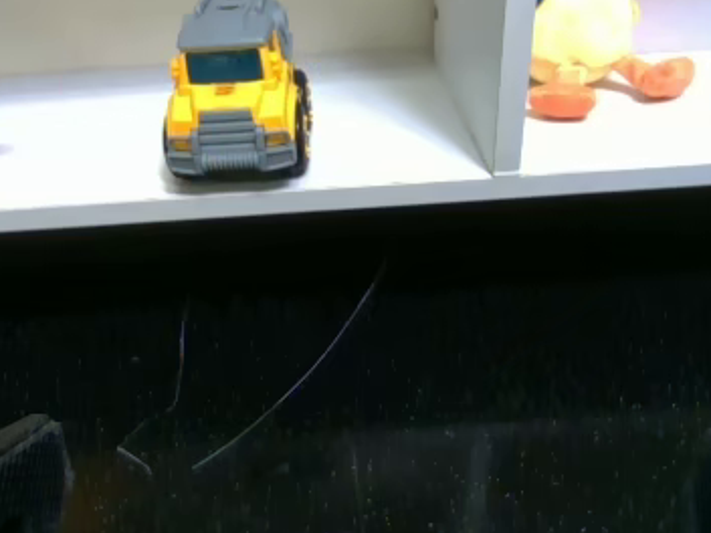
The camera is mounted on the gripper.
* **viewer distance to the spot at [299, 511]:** 26 centimetres.
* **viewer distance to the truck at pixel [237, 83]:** 28 centimetres.
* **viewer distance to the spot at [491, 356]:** 33 centimetres.
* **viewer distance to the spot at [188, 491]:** 27 centimetres.
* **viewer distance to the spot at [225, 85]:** 27 centimetres.
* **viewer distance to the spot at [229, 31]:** 27 centimetres.
